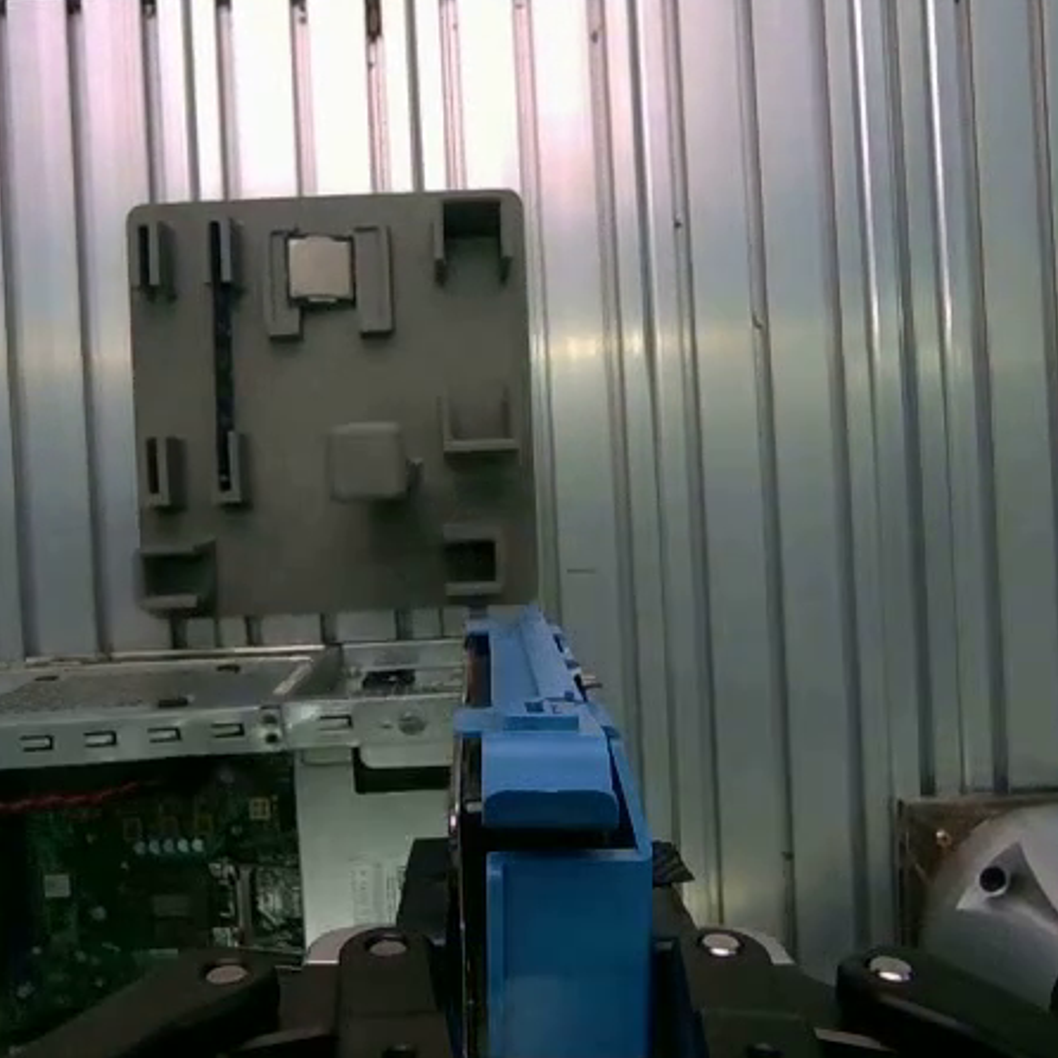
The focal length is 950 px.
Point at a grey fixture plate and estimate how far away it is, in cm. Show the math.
Pixel: (330, 345)
Opposite edges: (325, 197), (340, 610)
Span in pixels = sqrt((340 - 325)^2 + (610 - 197)^2) = 413 px
Physical span: about 21.7 cm
Distance = focal length * physical span / span in pixels = 950 * 21.7 / 413 = 49.9 cm
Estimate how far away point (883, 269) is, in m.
0.508
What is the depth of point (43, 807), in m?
0.475
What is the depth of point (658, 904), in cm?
13.1
